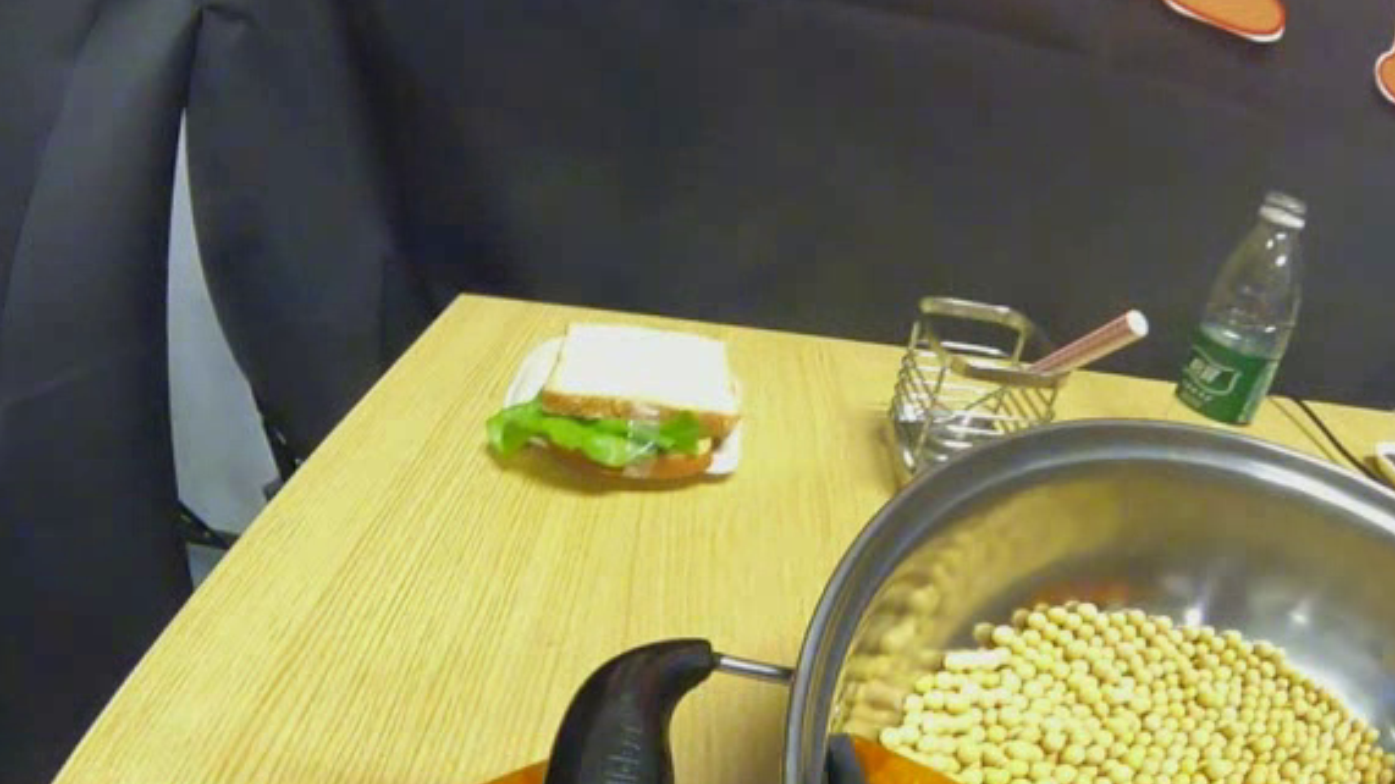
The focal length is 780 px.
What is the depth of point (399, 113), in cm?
66.9
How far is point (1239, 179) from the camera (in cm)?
61.6
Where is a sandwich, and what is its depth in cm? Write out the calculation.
Pixel: (629, 413)
Edges: (538, 386), (738, 419)
Apparent span = sqrt((738 - 538)**2 + (419 - 386)**2) = 203 px
True span ~ 10.8 cm
Distance = focal length * true span / apparent span = 780 * 10.8 / 203 = 41.5 cm
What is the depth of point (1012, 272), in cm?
70.0
